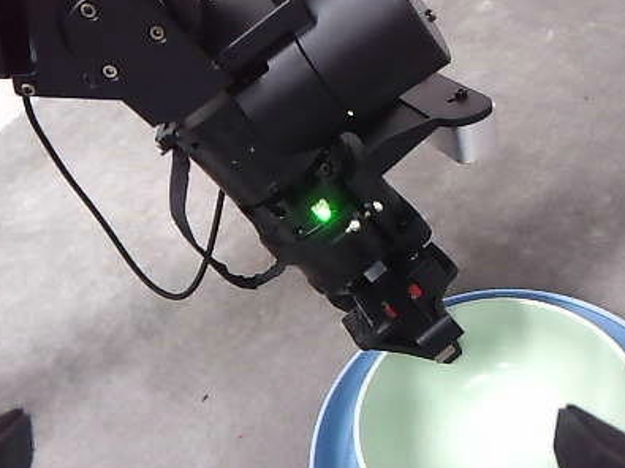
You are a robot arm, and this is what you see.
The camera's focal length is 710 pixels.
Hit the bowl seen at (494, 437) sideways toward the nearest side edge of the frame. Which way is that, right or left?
right

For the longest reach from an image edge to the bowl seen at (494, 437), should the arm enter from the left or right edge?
left

